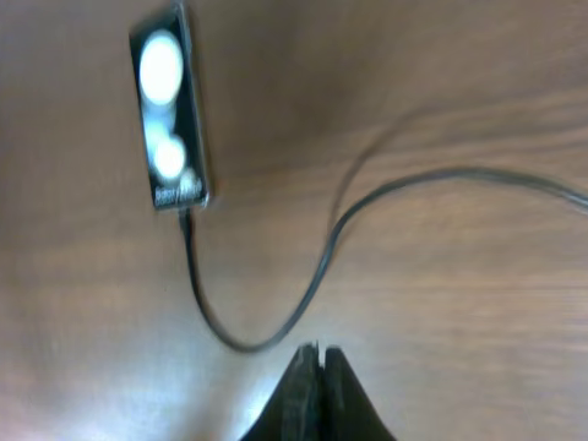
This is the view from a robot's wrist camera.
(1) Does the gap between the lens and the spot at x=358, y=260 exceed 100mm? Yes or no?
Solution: yes
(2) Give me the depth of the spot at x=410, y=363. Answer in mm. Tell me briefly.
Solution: The spot at x=410, y=363 lies at roughly 248mm from the camera.
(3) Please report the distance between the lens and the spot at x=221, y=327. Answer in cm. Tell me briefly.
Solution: The camera is separated from the spot at x=221, y=327 by 34.2cm.
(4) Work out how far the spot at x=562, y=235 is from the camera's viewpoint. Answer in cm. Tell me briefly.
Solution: The spot at x=562, y=235 sits 19.4cm from the camera.
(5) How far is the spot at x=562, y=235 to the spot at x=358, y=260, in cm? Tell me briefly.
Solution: As the crow flies, the spot at x=562, y=235 to the spot at x=358, y=260 is 11.9cm.
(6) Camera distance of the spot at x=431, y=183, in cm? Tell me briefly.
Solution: The range from the camera to the spot at x=431, y=183 is 23.1cm.
